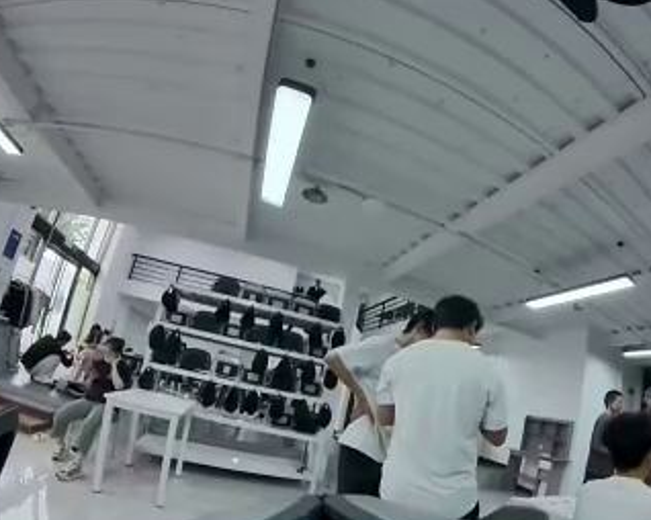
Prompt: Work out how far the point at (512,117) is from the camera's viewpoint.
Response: 1775 mm from the camera.

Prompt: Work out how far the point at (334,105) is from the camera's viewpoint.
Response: 2055 mm from the camera.

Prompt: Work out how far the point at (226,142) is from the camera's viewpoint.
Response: 2499 mm from the camera.

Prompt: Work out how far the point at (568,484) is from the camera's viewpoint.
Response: 2990 mm from the camera.

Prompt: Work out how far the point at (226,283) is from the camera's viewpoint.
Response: 3276 mm from the camera.

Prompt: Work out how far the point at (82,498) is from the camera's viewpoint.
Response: 1363 mm from the camera.

